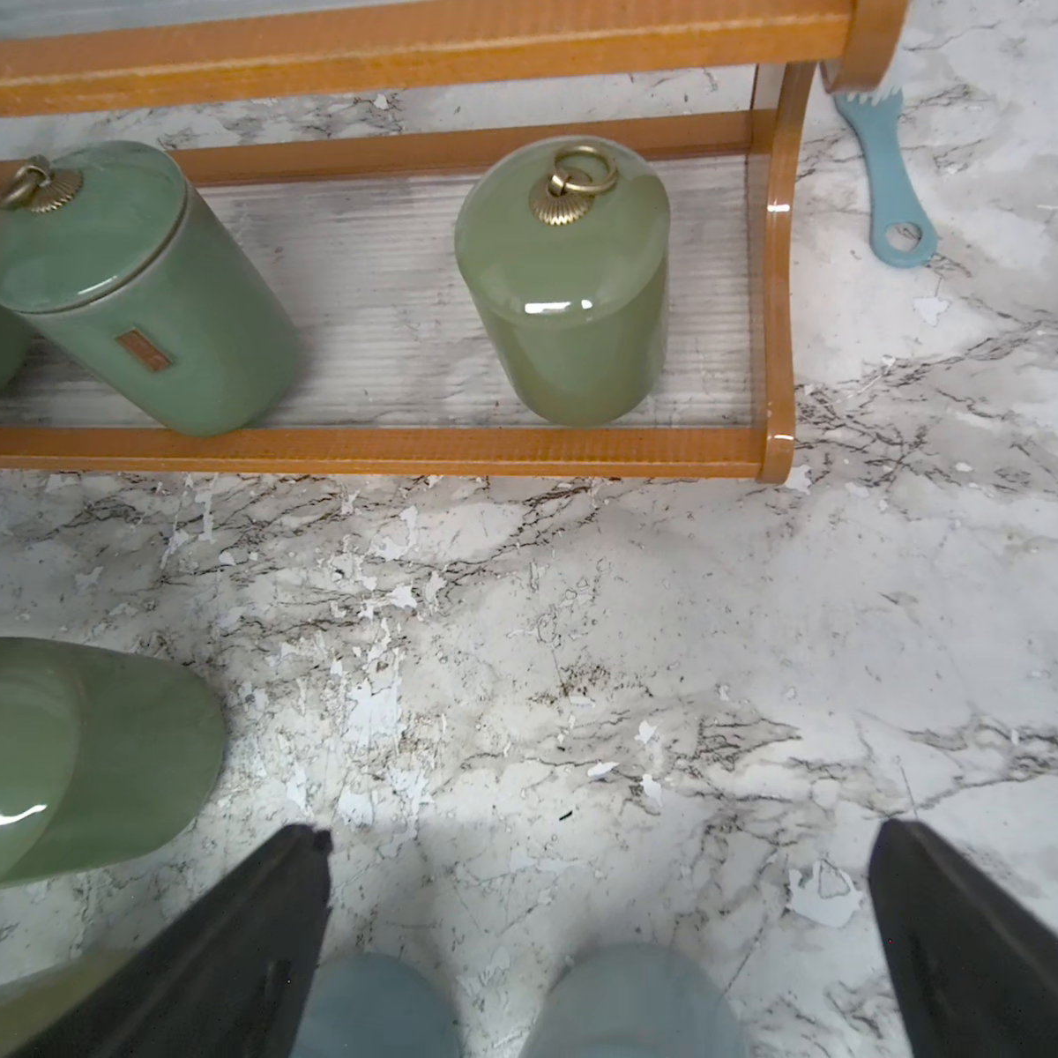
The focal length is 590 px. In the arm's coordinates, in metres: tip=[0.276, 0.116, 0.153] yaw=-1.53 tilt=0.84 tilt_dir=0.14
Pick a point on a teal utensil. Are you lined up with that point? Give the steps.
Teal utensil: pixel (872, 112)
Going straight down, the gripper lands at: (628, 810)
Offset right in the picture ≈ 0.139 m
Offset up in the picture ≈ 0.326 m
Picture right, in the arm's axes = (cos(yaw), sin(yaw)) = (cos(-1.53), sin(-1.53)) = (0.041, -0.999)
Picture up, in the arm's axes = (-sin(yaw), cos(yaw)) = (0.999, 0.041)
Move = offset right * picture right + offset up * picture up = 0.139 * (0.041, -0.999) + 0.326 * (0.999, 0.041) = (0.331, -0.125) m
Goal = tip + move = (0.276, 0.116) + (0.331, -0.125) = (0.607, -0.009) m
Length of the move = sqrt(0.331^2 + (-0.125)^2) = 0.354 m
Lined up (within 0.02 m)? 0.354 >= 0.02, so no
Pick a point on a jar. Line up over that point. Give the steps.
Jar: pixel (560, 240)
Going straight down, the gripper lands at: (628, 810)
Offset right in the picture ≈ -0.014 m
Offset up in the picture ≈ 0.164 m
Picture right, in the arm's axes = (cos(yaw), sin(yaw)) = (cos(-1.53), sin(-1.53)) = (0.041, -0.999)
Picture up, in the arm's axes = (-sin(yaw), cos(yaw)) = (0.999, 0.041)
Move = offset right * picture right + offset up * picture up = -0.014 * (0.041, -0.999) + 0.164 * (0.999, 0.041) = (0.163, 0.021) m
Goal = tip + move = (0.276, 0.116) + (0.163, 0.021) = (0.439, 0.137) m
Length of the move = sqrt(0.163^2 + 0.021^2) = 0.164 m
Already lined up (within 0.02 m)? 0.164 >= 0.02, so no
